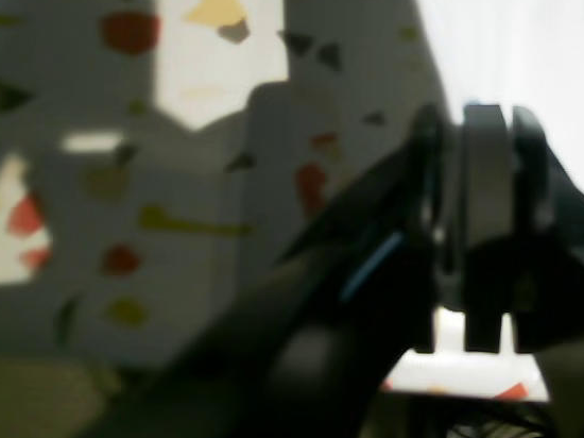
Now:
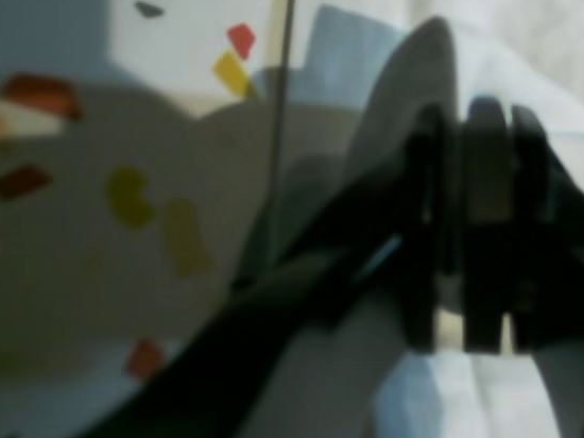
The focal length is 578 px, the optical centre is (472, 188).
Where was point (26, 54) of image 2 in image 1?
out of view
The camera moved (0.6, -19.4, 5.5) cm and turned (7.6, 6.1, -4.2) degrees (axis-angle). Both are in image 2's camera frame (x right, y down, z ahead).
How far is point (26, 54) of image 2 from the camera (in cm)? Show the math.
Same point in image 1: out of view, so can't triangulate
Estimated depth ≈ 12.5 cm
